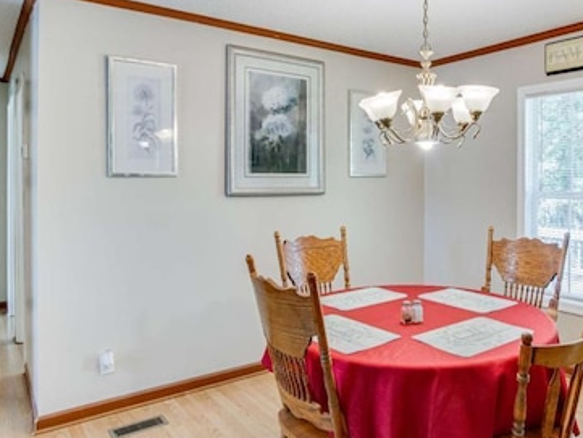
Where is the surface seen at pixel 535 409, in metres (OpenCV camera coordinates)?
(0.86, 0.67, 1.76)

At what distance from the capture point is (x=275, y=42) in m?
3.72

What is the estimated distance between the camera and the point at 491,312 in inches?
89.8

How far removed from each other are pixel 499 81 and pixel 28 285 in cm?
355

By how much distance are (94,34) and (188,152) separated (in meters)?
0.86

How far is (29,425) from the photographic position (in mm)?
3184

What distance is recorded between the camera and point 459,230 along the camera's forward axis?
420 centimetres

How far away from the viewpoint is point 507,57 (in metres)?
3.68

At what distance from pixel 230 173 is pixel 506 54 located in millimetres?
2267

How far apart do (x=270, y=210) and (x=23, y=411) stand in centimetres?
185

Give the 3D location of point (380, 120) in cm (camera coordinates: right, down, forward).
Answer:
(41, -46, 232)

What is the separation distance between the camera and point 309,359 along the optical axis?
1.90 meters

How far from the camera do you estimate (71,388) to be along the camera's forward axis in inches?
126

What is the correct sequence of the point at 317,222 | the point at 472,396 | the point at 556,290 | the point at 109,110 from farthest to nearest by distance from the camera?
the point at 317,222
the point at 109,110
the point at 556,290
the point at 472,396

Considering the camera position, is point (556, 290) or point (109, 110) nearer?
point (556, 290)

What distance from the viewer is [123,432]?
3034 millimetres

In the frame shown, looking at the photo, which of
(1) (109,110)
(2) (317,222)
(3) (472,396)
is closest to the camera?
(3) (472,396)

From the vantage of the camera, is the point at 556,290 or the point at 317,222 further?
the point at 317,222

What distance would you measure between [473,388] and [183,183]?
7.69ft

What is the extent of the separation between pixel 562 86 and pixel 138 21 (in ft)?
9.24

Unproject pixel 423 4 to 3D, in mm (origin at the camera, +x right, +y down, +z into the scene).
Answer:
(793, -1293, 2923)

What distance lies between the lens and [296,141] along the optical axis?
12.6 feet

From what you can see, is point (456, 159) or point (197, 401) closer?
point (197, 401)
